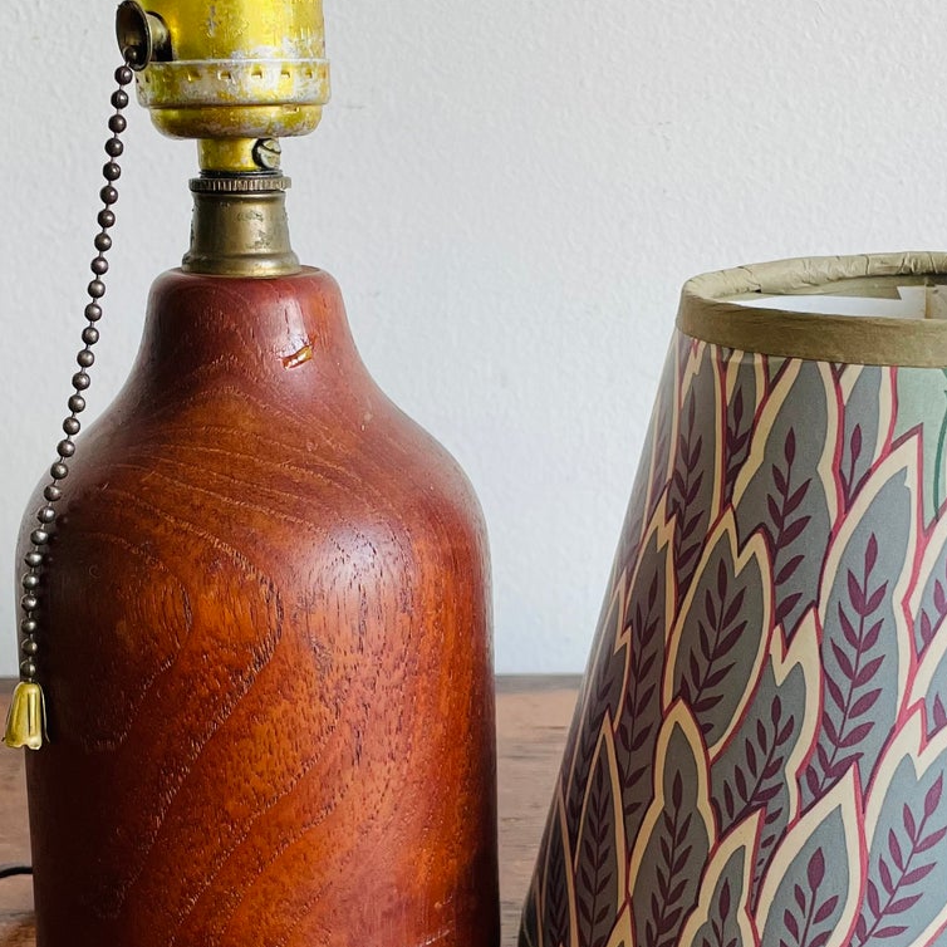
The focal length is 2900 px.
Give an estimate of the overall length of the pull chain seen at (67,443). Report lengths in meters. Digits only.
0.140

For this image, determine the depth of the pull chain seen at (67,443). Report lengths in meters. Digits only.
0.595

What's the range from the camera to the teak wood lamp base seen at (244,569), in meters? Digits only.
0.572

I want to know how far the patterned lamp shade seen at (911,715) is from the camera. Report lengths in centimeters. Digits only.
54.1

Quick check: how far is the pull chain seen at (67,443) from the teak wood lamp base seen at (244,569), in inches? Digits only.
2.0

